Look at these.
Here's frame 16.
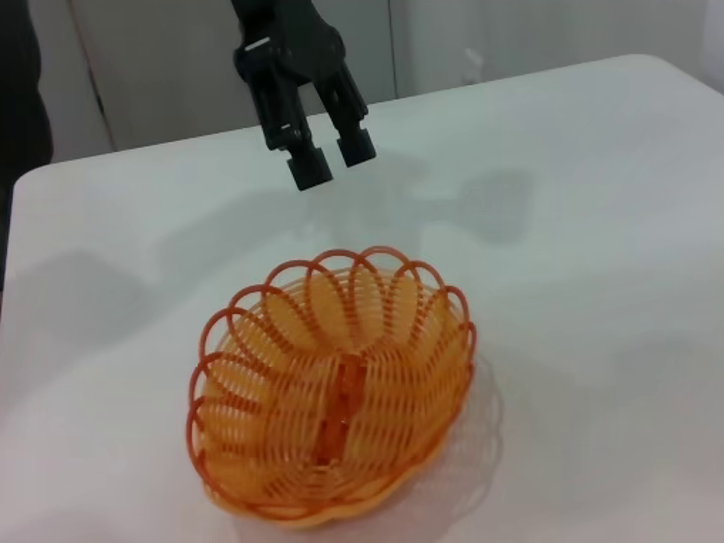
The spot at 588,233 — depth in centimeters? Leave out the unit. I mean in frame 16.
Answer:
60.5
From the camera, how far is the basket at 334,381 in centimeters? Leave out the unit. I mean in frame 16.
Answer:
48.9
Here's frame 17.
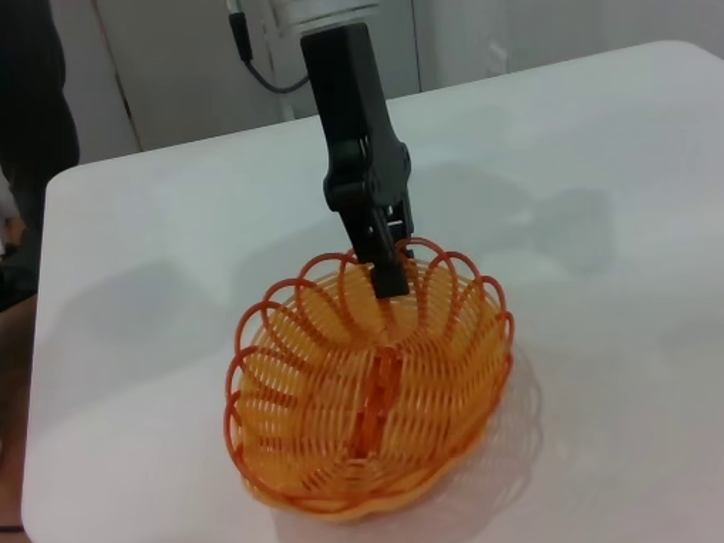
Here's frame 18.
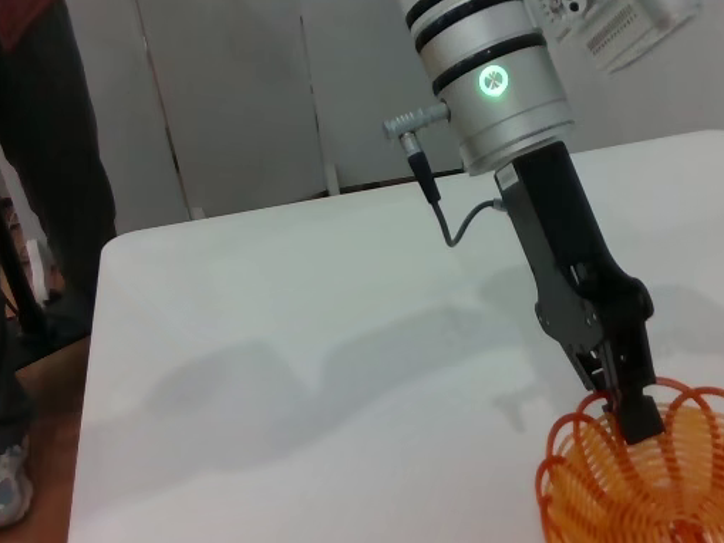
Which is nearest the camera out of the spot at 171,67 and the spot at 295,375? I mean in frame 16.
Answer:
spot at 295,375
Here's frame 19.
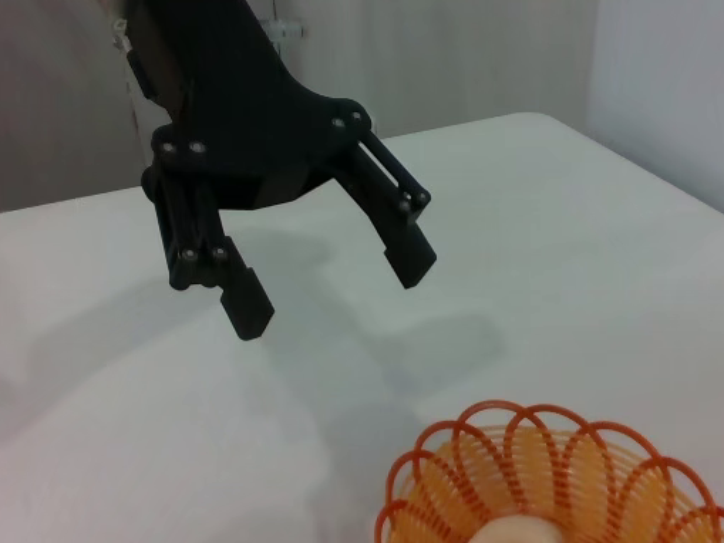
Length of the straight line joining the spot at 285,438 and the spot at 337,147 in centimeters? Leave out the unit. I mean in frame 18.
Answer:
167.0
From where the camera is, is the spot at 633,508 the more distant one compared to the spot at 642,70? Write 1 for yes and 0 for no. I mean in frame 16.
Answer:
0
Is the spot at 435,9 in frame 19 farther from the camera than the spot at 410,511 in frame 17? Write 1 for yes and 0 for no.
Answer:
1
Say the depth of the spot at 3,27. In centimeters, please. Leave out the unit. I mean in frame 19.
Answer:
181.9
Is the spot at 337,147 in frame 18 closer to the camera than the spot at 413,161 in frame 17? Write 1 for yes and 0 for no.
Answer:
0
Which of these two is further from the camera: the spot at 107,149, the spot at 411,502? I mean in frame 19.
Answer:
spot at 107,149
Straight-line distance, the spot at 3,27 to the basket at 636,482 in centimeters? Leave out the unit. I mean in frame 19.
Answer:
178.2
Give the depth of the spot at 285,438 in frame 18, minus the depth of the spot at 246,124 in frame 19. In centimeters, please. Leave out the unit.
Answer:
20.0
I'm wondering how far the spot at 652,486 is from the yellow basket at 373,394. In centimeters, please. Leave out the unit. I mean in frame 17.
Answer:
14.5
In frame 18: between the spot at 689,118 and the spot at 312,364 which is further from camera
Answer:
spot at 689,118
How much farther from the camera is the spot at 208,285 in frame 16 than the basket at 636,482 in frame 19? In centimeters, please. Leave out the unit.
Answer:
20.4
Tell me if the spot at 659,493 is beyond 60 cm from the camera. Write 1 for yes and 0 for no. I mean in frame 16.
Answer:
0
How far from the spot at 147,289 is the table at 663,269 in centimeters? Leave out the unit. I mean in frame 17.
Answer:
33.8
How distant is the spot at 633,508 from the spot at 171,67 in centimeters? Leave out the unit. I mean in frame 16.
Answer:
182.1
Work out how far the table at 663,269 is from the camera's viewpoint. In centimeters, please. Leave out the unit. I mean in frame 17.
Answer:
54.6
